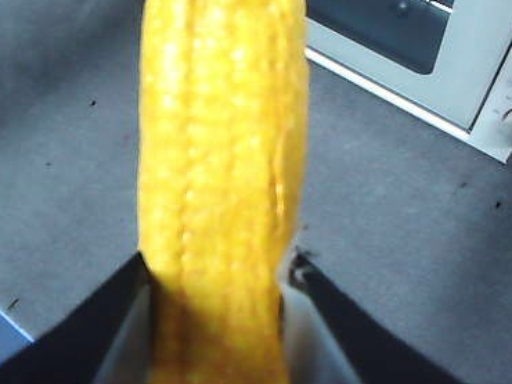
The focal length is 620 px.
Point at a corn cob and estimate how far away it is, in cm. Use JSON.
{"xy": [223, 165], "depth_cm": 11.2}
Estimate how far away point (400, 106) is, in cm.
42.4
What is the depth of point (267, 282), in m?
0.116
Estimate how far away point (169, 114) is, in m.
0.112
